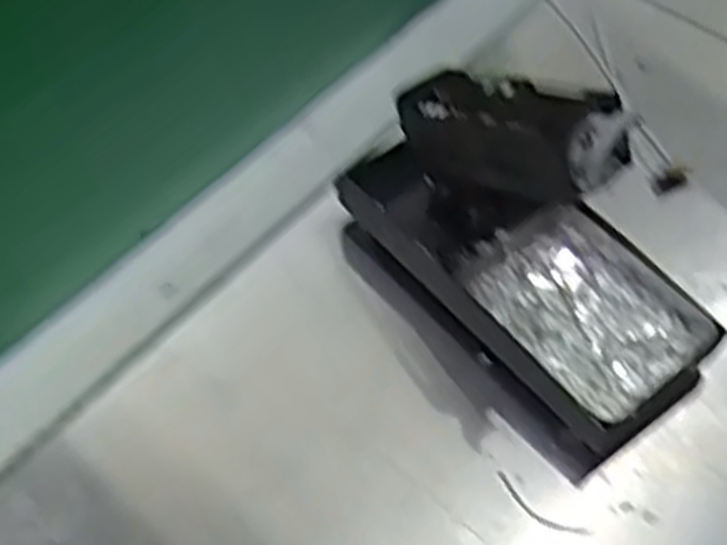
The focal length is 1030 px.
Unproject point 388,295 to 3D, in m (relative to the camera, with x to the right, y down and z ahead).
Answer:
(0.012, 0.011, 0.483)

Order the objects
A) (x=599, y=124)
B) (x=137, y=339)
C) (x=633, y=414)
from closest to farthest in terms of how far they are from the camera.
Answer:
1. (x=599, y=124)
2. (x=633, y=414)
3. (x=137, y=339)

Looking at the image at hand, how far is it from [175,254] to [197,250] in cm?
1.1

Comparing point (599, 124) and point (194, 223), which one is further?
point (194, 223)

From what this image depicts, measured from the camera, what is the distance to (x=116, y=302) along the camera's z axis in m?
0.441

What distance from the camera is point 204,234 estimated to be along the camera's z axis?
0.472 m

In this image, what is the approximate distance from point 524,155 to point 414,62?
0.486 feet

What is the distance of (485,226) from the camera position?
0.460m

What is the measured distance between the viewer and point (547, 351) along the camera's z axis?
0.421 meters

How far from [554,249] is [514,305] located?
36mm

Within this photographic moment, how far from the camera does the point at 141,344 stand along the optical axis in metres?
0.439

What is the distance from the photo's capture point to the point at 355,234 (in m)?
0.479

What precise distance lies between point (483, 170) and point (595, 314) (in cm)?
8.2

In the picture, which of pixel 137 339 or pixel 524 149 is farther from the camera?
pixel 137 339

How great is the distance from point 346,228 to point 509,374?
0.354ft

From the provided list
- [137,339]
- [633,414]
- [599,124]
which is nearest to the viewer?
[599,124]

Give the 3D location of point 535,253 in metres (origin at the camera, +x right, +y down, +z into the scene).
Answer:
(0.076, -0.008, 0.454)

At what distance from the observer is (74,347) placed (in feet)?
1.415

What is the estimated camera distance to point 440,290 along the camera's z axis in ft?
1.428

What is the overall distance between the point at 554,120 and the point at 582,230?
98 mm

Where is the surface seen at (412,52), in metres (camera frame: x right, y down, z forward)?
(0.024, -0.110, 0.515)

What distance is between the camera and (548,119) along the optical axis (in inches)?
14.60

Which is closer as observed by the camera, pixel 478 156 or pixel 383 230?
pixel 478 156
